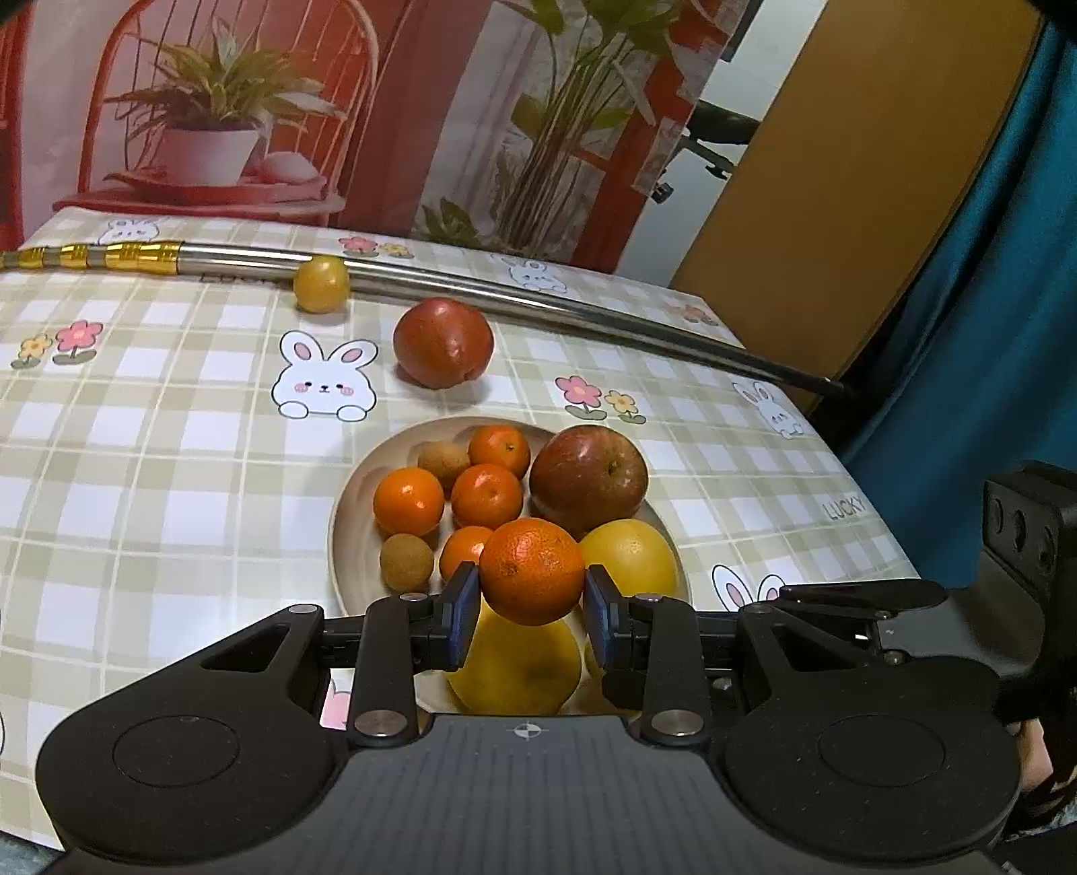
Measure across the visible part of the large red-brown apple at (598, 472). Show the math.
Real span ≈ 6.7 cm
Opposite edges: (532, 498), (641, 456)
Span in the image = sqrt((641 - 532)^2 + (498 - 456)^2) = 117 px
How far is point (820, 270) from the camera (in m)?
0.62
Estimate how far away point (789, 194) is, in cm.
59.8
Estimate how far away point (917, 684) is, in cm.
5.6
